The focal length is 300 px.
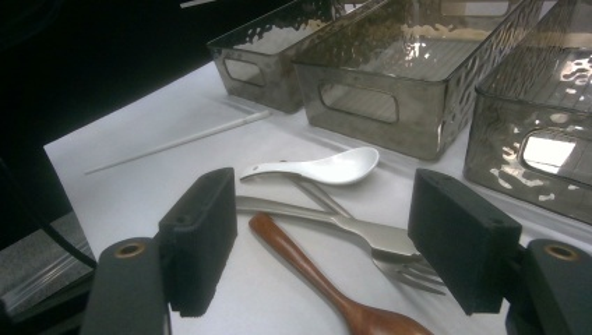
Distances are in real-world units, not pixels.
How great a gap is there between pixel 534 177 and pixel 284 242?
0.559ft

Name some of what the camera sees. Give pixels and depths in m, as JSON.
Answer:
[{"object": "wooden spoon", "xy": [307, 272], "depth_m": 0.203}, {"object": "metal fork", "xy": [376, 242], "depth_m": 0.204}]

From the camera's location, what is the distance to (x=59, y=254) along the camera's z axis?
3.936 ft

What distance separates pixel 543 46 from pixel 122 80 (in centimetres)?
130.4

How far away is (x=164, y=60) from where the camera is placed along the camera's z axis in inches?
49.79

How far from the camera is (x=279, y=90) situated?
35.5 centimetres

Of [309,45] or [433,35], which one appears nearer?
[309,45]

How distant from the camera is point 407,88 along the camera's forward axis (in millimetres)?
226

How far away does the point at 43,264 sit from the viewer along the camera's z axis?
3.886ft

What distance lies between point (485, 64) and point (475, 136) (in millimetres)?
91

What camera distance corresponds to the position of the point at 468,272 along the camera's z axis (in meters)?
0.074

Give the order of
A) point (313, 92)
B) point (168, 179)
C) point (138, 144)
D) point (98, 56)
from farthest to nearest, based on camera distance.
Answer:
point (98, 56) → point (138, 144) → point (168, 179) → point (313, 92)

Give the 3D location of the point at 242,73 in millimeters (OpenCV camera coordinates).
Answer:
(-70, -123, 395)

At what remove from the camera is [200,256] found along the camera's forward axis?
7.1 cm

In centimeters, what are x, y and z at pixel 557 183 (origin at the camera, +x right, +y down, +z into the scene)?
(16.0, 1.0, 18.4)

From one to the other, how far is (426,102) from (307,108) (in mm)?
137

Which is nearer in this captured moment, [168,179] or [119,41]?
[168,179]

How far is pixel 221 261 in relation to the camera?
8.7 cm
